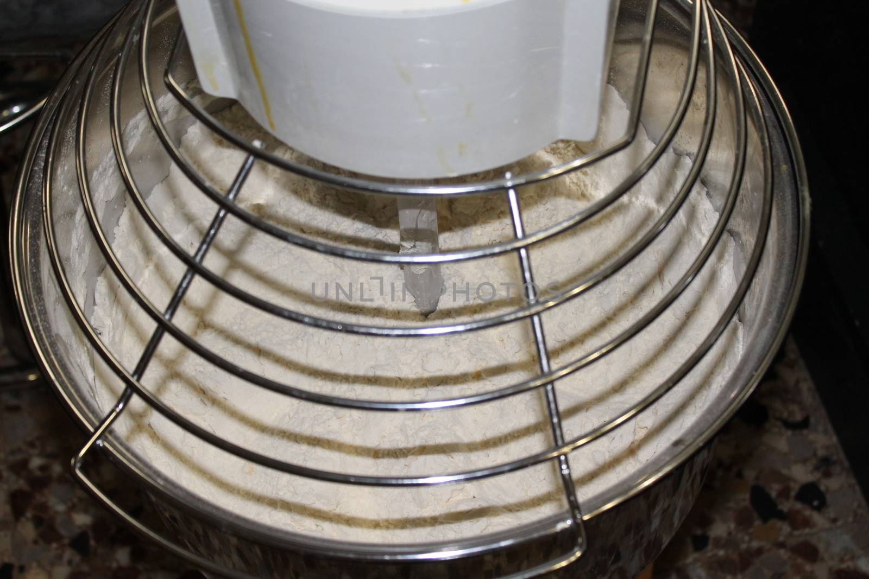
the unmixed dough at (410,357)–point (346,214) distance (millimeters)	104
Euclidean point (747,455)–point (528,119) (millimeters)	474
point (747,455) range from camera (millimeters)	989
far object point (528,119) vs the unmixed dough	unmixed dough
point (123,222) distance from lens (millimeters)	806
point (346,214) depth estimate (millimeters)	824
